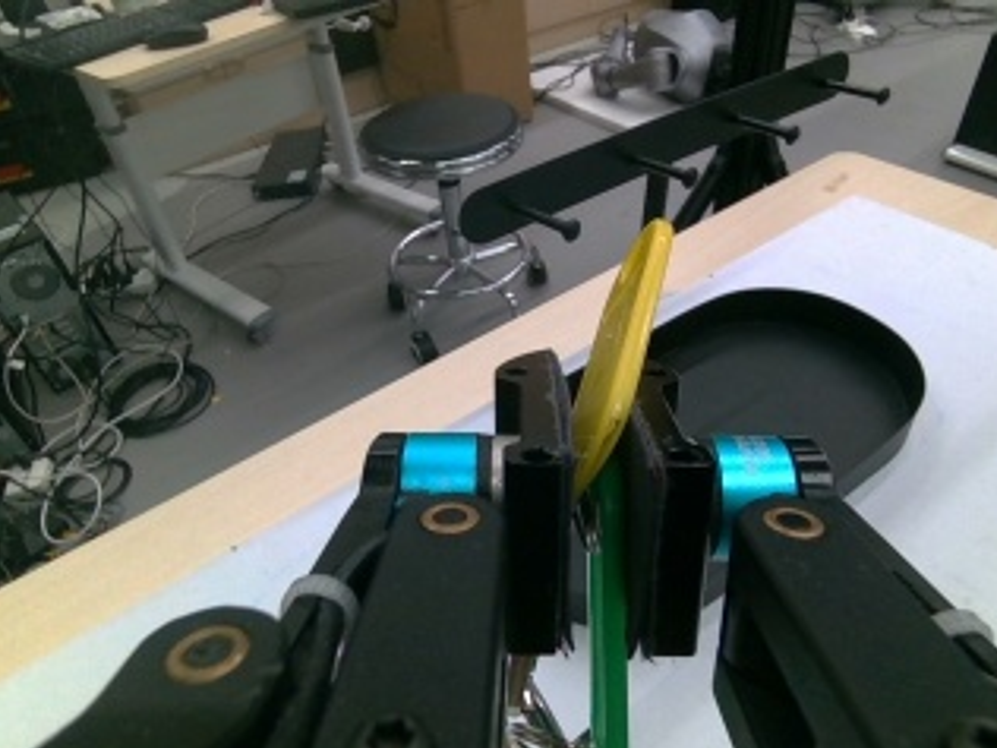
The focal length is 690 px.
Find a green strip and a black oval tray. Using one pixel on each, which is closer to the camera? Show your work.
Green strip: pixel (610, 629), depth ≈ 9.2 cm
Black oval tray: pixel (856, 392), depth ≈ 44.3 cm
Comparison: 9.2 < 44.3
Closer: green strip
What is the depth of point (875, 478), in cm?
39.3
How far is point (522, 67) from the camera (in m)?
2.276
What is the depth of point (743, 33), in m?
1.319
